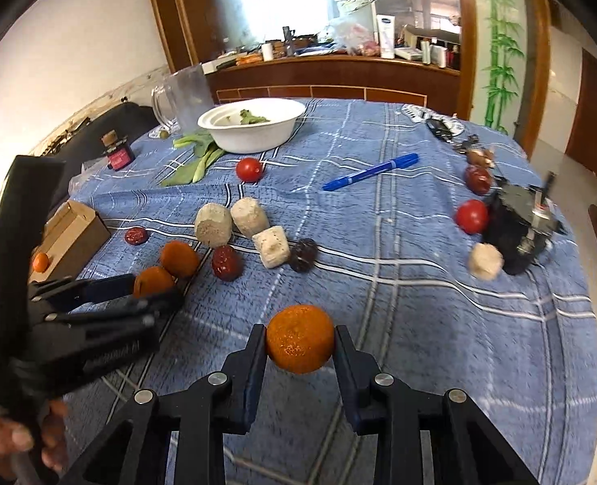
[request] What is the distance between the camera and the orange at column 300, row 338 in mm?
[reply] 101 millimeters.
[request] Need the closer of the spot at column 344, row 226 and the spot at column 252, row 137 to the camera.
[reply] The spot at column 344, row 226.
[request] Camera-to-spot at column 263, row 445 range in mm?
[reply] 101 millimeters.
[request] How much distance lies between the orange at column 300, row 338 and the spot at column 263, row 445, point to point in mm?
[reply] 72 millimeters.
[request] From the camera's point of view, is the spot at column 184, row 306 more than 300 millimeters away? True or false?
[reply] False.
[request] Estimate the camera's range to the spot at column 200, row 288. In mm, please.
[reply] 184 millimeters.
[request] How distant is the spot at column 200, row 466 from the spot at column 478, row 142 in mm?
[reply] 473 millimeters.
